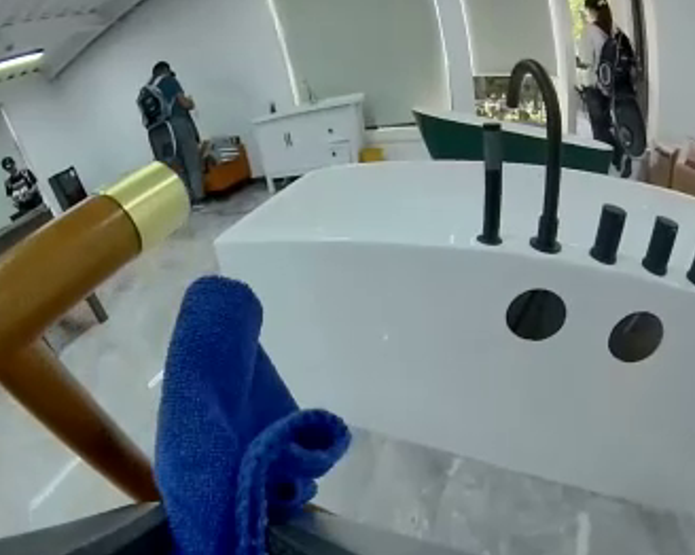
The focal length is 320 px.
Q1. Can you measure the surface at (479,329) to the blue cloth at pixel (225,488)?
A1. around 65 centimeters

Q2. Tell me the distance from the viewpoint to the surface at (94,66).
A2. around 327 centimeters

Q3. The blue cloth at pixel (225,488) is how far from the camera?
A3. around 7 centimeters

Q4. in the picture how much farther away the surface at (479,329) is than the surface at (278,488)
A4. around 57 centimeters

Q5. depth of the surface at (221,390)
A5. around 9 centimeters

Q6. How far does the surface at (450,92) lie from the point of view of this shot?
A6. around 319 centimeters

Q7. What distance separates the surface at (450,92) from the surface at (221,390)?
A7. around 374 centimeters

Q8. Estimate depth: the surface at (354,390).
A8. around 84 centimeters

